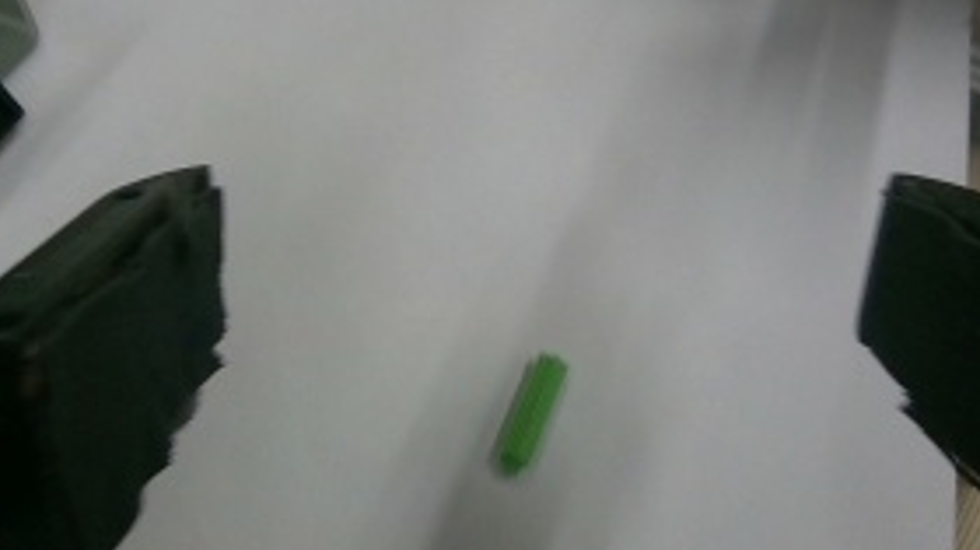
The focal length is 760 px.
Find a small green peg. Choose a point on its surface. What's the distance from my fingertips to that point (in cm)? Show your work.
Where the fingertips would meet: pixel (537, 233), depth: about 11.4 cm
Small green peg: pixel (530, 411), depth: about 15.6 cm
Forward = object depth - fingertip depth = 15.6 - 11.4 = 4.2 cm
Right of the fingertips: about 0.2 cm
Down from the fingertips: about 4.0 cm
Straight-line distance = sqrt(forward^2 + right^2 + down^2) = sqrt(4.2^2 + 0.2^2 + 4.0^2) = 5.8 cm
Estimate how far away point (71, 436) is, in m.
0.065
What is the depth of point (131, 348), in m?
0.073
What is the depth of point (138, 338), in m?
0.074
